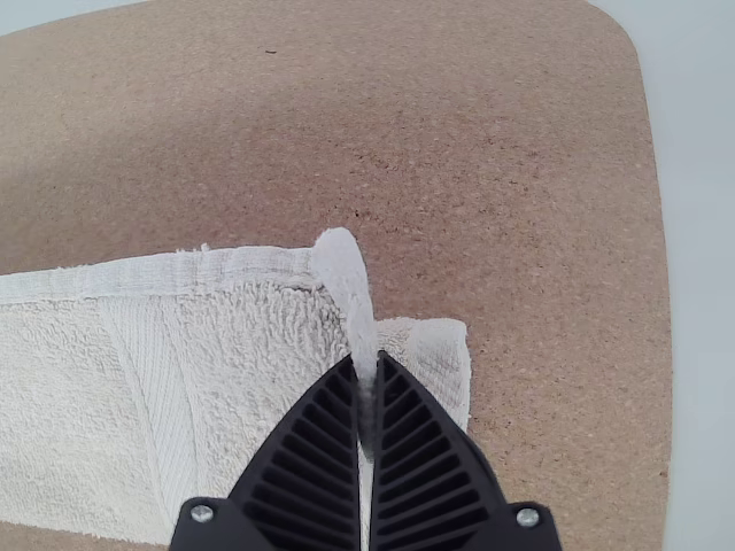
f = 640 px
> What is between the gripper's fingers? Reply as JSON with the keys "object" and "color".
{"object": "towel", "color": "white"}
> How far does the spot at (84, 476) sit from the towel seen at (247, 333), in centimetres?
Approx. 10.1 cm
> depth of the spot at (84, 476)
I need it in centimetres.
Approx. 23.1 cm
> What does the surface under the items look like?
A speckled brown, cork-like board.
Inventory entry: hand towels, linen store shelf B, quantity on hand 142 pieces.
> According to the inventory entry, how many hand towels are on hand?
There are 142 pieces on hand.
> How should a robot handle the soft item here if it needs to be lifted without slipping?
Pinch it firmly and lift slowly.
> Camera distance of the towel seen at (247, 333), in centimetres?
Approx. 22.1 cm
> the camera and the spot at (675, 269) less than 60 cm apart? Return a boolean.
True
